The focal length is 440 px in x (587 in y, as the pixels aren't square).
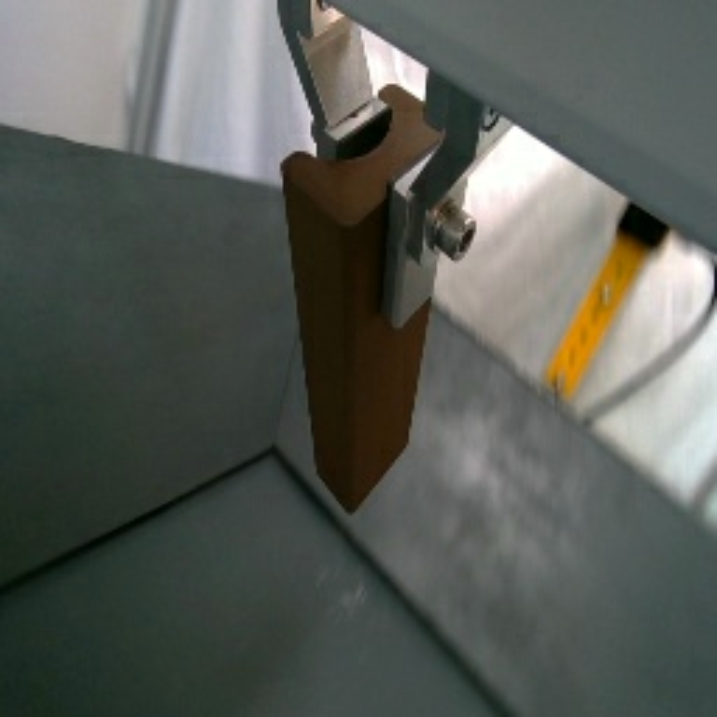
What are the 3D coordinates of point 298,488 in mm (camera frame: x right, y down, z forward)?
(-50, 92, 420)

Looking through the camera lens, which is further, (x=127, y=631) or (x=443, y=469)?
(x=443, y=469)

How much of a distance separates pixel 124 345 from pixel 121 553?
0.357 feet

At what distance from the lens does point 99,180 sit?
315 mm

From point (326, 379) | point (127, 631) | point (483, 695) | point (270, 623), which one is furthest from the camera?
point (483, 695)

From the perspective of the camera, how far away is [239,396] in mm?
403

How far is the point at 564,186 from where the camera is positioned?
1.539 feet

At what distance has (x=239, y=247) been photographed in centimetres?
42.0

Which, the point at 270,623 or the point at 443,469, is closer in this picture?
the point at 270,623

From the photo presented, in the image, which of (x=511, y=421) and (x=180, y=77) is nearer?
(x=511, y=421)

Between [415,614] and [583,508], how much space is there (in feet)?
0.542

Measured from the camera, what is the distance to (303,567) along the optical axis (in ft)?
1.176

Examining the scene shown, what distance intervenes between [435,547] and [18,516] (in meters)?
0.304

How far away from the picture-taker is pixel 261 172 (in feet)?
2.305

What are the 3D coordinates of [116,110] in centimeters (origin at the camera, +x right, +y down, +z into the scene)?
(-42.9, -34.5, 79.7)

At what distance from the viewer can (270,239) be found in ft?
1.505

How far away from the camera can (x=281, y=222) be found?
476 mm

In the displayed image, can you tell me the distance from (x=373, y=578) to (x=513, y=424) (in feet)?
0.564

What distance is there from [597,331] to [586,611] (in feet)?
0.693

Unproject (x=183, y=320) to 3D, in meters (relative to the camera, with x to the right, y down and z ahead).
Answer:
(-0.137, -0.025, 0.361)

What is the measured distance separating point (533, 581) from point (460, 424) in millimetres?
120

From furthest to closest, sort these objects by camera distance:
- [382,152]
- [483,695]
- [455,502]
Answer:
[455,502] → [483,695] → [382,152]

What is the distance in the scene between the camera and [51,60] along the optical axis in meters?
0.686
